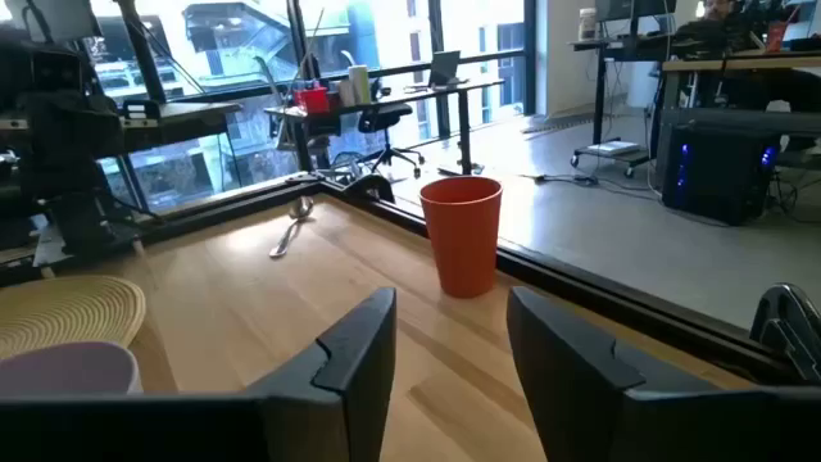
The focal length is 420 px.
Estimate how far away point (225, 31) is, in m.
3.287
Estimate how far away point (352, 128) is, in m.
3.607
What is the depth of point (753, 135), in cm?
210.9
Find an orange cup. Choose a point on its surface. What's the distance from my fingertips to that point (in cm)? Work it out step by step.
Where the fingertips would meet: at (459, 302), depth ~ 10.9 cm
Orange cup: at (471, 276), depth ~ 40.1 cm
Ahead = object depth - fingertip depth = 40.1 - 10.9 = 29.2 cm
Right of the fingertips ~ 4.0 cm
Down from the fingertips ~ 2.5 cm
Straight-line distance = sqrt(ahead**2 + right**2 + down**2) = sqrt(29.2**2 + 4.0**2 + 2.5**2) = 29.6 cm
